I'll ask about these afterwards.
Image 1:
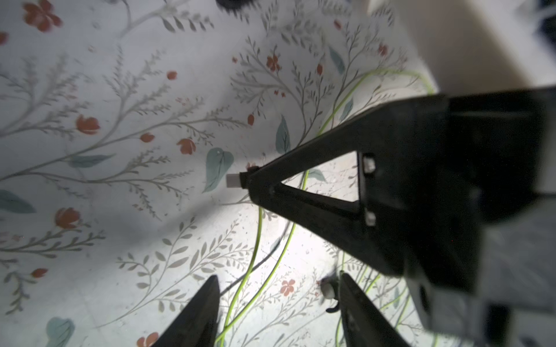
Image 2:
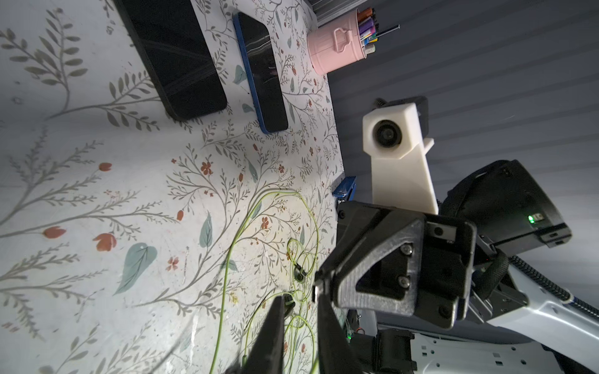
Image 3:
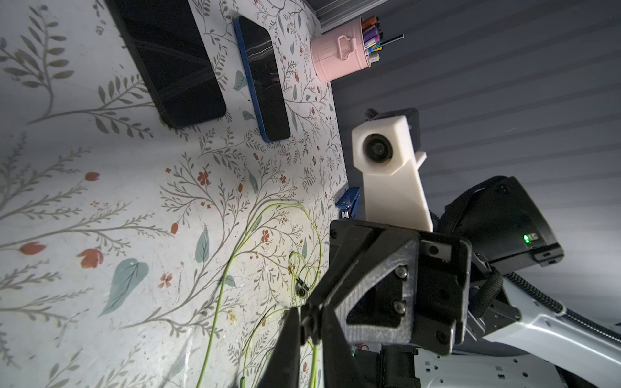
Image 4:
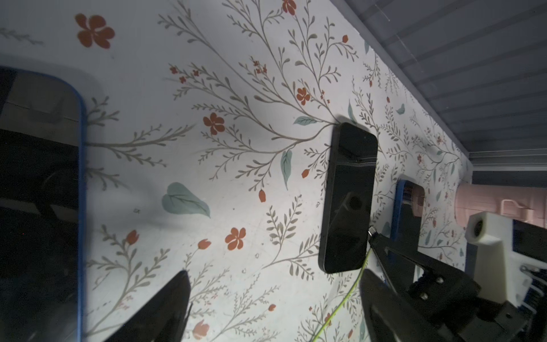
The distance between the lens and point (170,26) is 122 mm.
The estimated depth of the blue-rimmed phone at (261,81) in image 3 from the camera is 295 mm.
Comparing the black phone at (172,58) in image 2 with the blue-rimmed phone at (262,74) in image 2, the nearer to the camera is the black phone.
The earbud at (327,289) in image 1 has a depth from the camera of 181 mm.
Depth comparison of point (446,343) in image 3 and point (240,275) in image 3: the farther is point (240,275) in image 3.
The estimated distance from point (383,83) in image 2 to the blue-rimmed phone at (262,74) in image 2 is 419 mm.
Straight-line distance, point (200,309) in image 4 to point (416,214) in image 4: 314 mm.
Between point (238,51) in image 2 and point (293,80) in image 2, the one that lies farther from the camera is point (293,80) in image 2.
